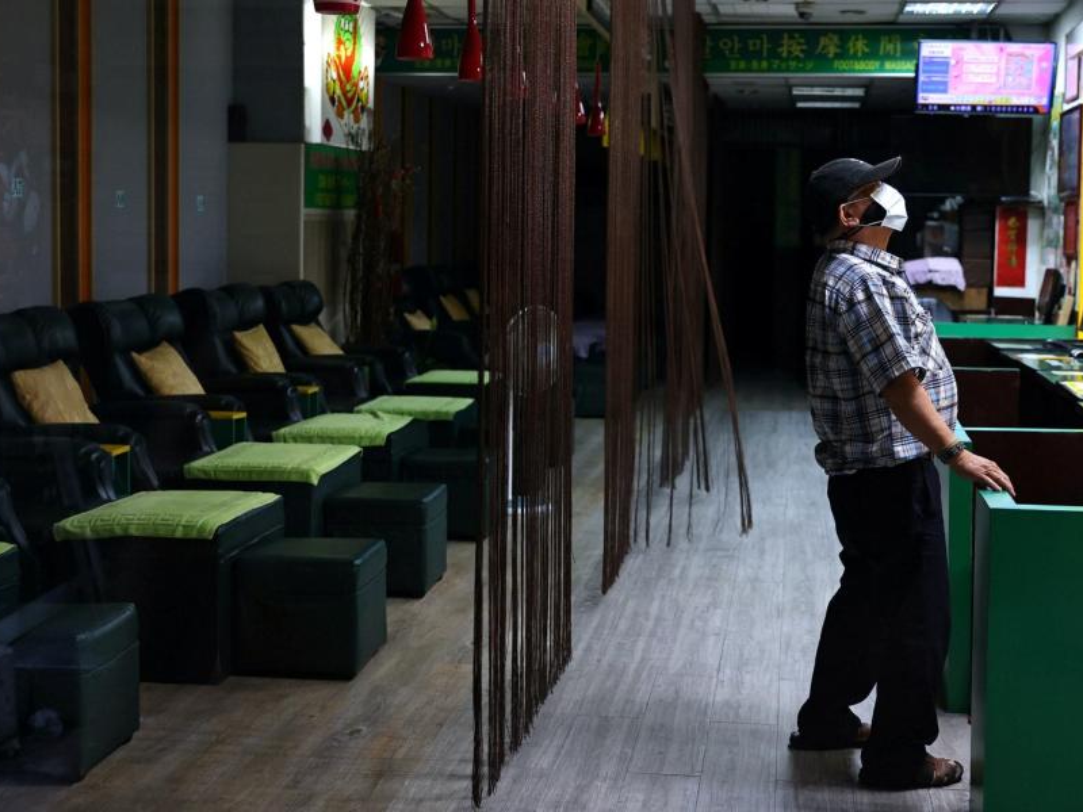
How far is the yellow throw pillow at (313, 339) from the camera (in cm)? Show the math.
Edge pixels: (291, 325), (343, 353)
Real size ≈ 31.5 cm
Size in pixels = √((343 - 291)² + (353 - 325)²) = 59 px
Focal length ≈ 1510 px
Depth = focal length × real size / size in pixels = 1510 × 31.5 / 59 = 806.2 cm
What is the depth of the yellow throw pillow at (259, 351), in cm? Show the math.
Edge pixels: (254, 326), (279, 373)
Real size ≈ 26.0 cm
Size in pixels = √((279 - 254)² + (373 - 326)²) = 53 px
Depth = focal length × real size / size in pixels = 1510 × 26.0 / 53 = 740.8 cm
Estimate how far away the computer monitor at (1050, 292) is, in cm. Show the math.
Edge pixels: (1058, 268), (1043, 324)
Real size ≈ 34.8 cm
Size in pixels = √((1058 - 1043)² + (324 - 268)²) = 58 px
Depth = focal length × real size / size in pixels = 1510 × 34.8 / 58 = 906.0 cm
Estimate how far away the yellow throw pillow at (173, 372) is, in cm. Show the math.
Edge pixels: (163, 341), (197, 395)
Real size ≈ 27.0 cm
Size in pixels = √((197 - 163)² + (395 - 341)²) = 64 px
Depth = focal length × real size / size in pixels = 1510 × 27.0 / 64 = 637.0 cm
